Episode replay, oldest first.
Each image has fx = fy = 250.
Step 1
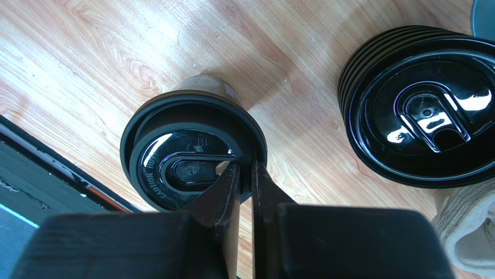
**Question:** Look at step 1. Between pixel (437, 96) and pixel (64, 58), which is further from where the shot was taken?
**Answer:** pixel (64, 58)

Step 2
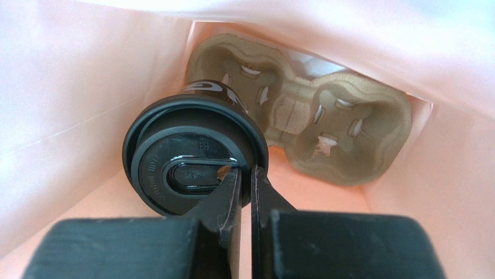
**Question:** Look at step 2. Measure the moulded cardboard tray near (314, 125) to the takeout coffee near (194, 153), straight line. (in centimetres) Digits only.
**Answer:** 17.4

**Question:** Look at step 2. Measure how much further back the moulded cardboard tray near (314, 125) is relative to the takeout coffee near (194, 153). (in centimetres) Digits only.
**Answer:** 13.7

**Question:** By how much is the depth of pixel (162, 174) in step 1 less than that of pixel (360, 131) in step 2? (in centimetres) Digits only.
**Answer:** 12.5

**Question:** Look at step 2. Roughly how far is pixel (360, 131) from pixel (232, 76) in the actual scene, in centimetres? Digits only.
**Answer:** 14.9

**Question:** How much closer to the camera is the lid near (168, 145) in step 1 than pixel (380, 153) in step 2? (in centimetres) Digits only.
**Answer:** 11.8

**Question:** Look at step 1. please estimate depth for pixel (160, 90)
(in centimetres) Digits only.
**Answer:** 24.3

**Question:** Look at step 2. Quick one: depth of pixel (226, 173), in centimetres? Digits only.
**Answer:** 14.3

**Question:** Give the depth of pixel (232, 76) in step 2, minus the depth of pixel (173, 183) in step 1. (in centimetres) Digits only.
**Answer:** 11.6

